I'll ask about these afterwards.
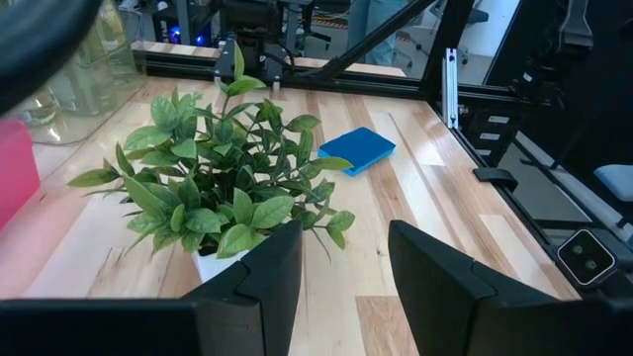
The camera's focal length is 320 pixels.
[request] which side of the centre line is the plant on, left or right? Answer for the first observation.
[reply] Left.
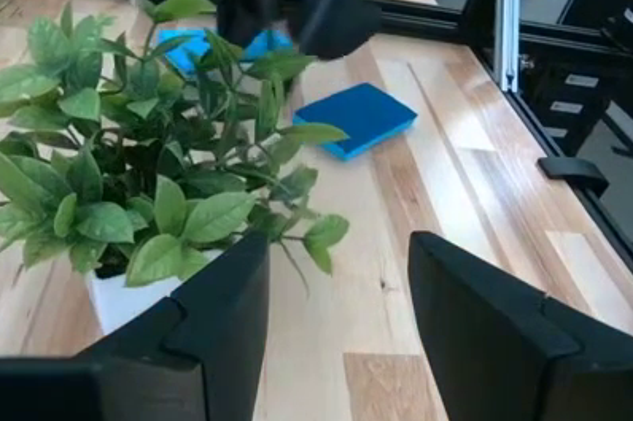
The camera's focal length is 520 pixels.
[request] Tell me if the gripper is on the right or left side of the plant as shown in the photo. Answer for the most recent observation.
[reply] Right.
